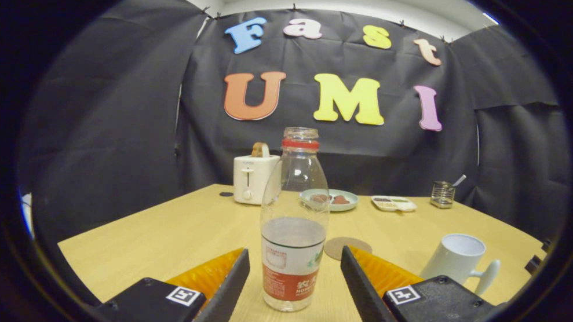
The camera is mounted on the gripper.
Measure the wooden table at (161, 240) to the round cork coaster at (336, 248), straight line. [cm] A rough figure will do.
around 32cm
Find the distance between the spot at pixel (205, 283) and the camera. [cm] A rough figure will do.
around 8cm
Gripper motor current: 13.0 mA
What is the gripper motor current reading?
The gripper motor current is 13.0 mA.
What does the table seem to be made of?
Light-colored wood
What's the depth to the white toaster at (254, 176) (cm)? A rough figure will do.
around 53cm
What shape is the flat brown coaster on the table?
The coaster is round.
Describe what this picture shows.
A gripper's two fingers are on either side of a clear bottle on a wooden table, with a toaster, a plate, a mug and other items around it and colorful letters on a black curtain behind.
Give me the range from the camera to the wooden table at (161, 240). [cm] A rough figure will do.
around 27cm
